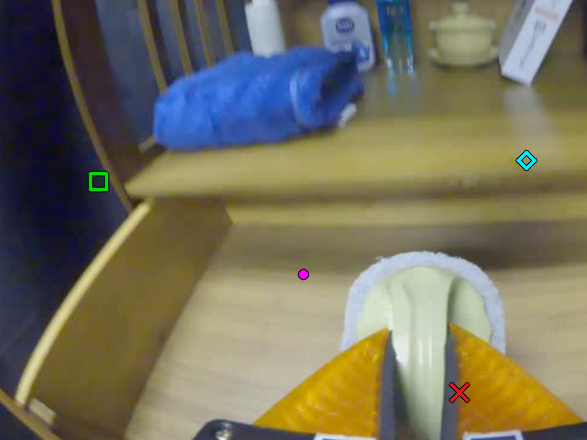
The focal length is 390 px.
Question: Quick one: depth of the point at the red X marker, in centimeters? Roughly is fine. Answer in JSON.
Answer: {"answer_cm": 9}

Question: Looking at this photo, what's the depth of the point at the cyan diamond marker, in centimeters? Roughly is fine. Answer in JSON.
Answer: {"answer_cm": 21}

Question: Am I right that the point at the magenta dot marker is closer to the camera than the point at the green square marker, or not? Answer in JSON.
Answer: {"answer": true}

